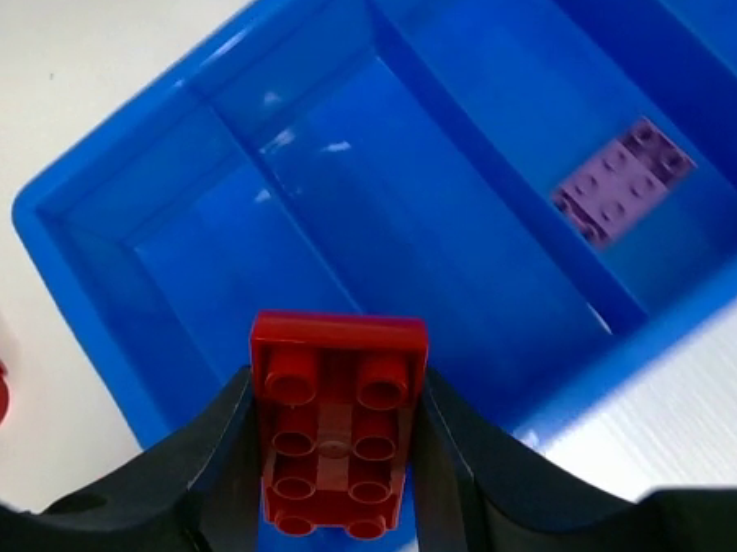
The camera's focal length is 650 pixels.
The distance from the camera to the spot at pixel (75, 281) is 0.25 meters.
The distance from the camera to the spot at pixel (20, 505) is 0.32 meters.
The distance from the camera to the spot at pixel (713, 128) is 0.27 meters.
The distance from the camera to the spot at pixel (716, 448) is 0.27 meters.
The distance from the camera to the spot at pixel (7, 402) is 0.33 meters.
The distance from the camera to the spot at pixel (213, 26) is 0.35 meters.
